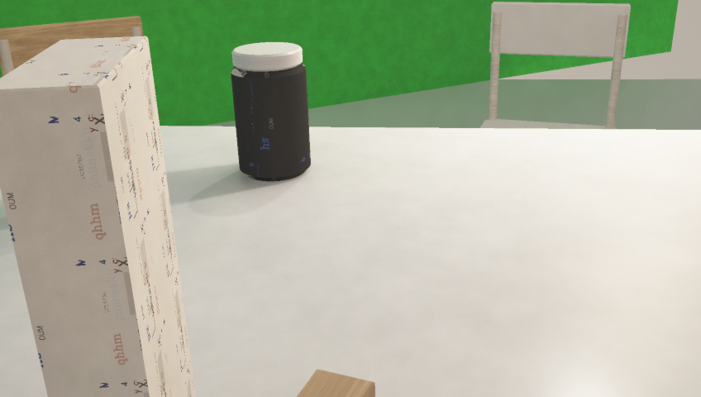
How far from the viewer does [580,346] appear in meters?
0.43

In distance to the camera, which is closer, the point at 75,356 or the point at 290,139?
the point at 75,356

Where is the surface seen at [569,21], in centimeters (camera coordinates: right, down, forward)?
(68.6, -55.7, 227.5)

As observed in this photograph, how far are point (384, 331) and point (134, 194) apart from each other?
218 millimetres

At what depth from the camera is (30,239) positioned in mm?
252

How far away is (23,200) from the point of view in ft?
0.81

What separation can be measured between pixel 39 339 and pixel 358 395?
148 mm

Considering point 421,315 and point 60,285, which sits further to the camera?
point 421,315

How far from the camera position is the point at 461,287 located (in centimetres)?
49.5

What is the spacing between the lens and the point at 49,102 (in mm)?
235

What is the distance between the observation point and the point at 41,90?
233 mm

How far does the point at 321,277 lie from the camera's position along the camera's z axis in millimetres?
514

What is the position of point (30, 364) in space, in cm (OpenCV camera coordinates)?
(-18.8, 9.7, 42.6)

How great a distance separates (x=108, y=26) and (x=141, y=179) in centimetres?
210.3

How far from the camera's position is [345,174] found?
70.4cm

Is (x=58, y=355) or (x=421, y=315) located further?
(x=421, y=315)

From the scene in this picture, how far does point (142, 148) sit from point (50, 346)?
84 mm

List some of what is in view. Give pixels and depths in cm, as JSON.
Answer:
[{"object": "jar", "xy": [271, 111], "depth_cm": 65.9}]
